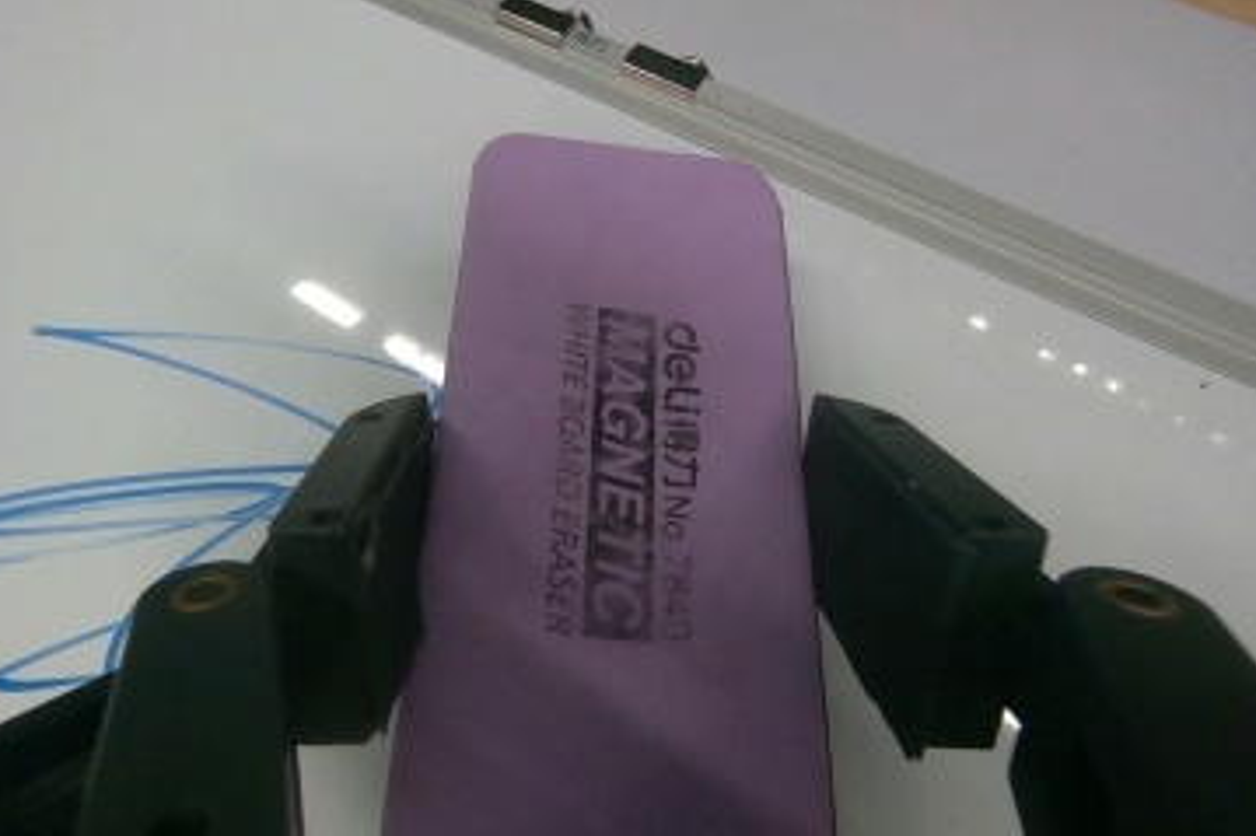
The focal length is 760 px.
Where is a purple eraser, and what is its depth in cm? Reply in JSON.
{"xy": [610, 715], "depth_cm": 8.1}
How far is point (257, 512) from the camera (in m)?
0.13
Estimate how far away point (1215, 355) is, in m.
0.14
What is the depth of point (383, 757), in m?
0.10
